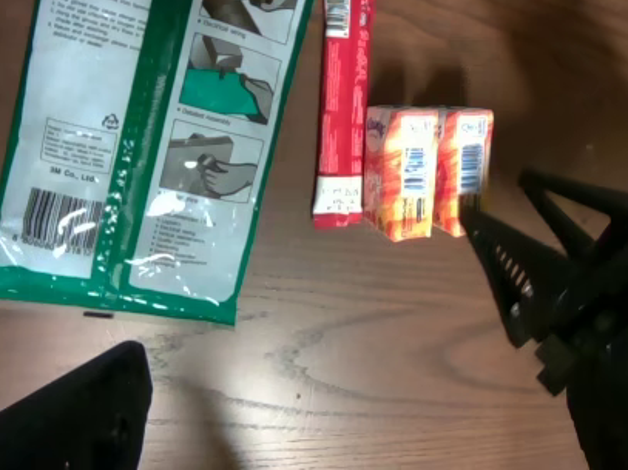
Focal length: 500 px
How far should you strafe to line up with the green packet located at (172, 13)?
A. 96 mm to the left B. 96 mm to the right
A
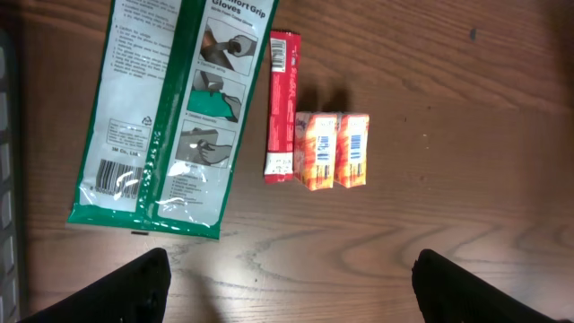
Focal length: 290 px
How far should you strafe to line up with the green packet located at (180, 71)?
A. 98 mm to the left B. 98 mm to the right
A
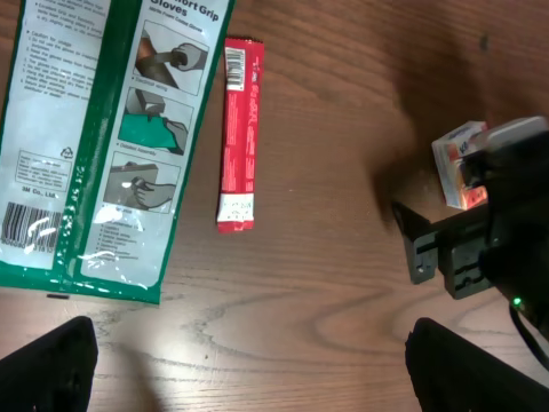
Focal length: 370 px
How far should you strafe to line up with the red stick packet located at (244, 49)?
4 mm to the left
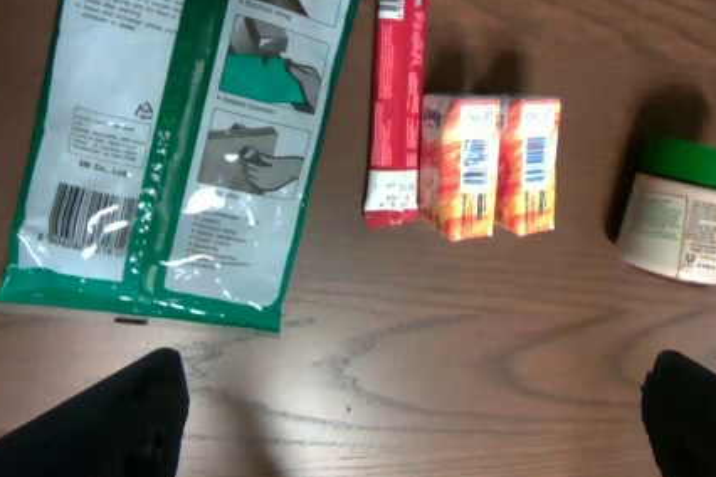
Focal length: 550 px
How far should you strafe to line up with the jar?
A. 170 mm to the left B. 170 mm to the right
B
